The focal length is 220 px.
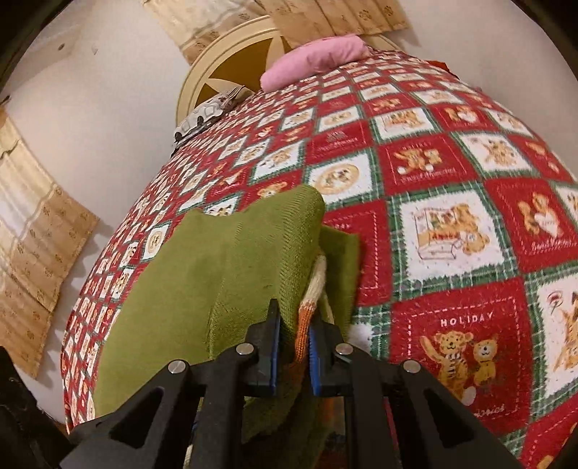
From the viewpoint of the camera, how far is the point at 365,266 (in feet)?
0.479

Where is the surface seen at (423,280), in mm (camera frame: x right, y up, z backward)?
(82, -20, -118)

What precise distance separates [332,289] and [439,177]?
0.137m

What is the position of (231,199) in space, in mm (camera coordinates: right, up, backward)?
(-87, 72, -312)

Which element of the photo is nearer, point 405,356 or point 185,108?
point 405,356

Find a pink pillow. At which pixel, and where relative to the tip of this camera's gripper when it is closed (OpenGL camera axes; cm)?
[317, 59], offset (11.0, 82.3, -53.7)

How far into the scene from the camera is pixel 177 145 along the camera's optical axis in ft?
4.261

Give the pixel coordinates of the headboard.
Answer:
[231,61]

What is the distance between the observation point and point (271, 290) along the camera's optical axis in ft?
0.373

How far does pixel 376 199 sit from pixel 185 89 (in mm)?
1815

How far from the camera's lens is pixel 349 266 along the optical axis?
0.476ft

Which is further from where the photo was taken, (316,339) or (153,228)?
(153,228)

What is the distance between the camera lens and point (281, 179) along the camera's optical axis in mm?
276

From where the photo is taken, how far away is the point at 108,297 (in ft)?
1.308

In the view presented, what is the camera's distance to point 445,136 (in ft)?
0.589

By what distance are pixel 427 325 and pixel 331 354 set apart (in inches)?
2.66

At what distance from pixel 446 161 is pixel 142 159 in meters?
2.455

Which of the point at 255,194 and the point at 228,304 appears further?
the point at 255,194

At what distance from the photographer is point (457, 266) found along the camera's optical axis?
111 mm
